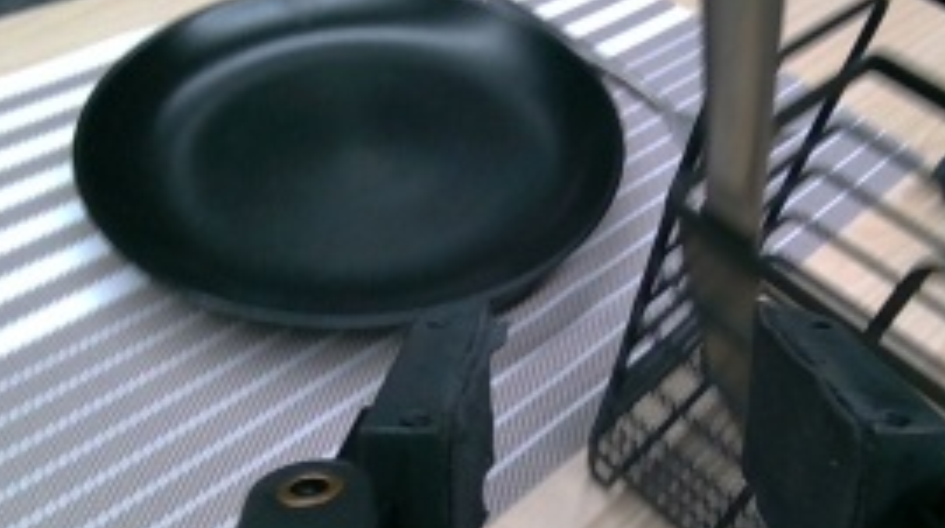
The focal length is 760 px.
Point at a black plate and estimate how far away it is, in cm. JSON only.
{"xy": [351, 138], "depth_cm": 32.5}
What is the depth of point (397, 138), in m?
0.327
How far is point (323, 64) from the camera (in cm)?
34.6
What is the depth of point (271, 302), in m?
0.254
